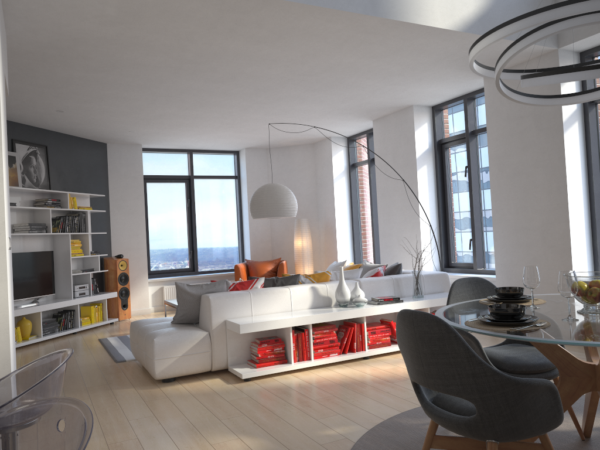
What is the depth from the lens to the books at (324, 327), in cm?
494.0
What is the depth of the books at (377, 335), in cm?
522.1
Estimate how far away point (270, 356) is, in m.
4.71
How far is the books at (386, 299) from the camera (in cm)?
527.6
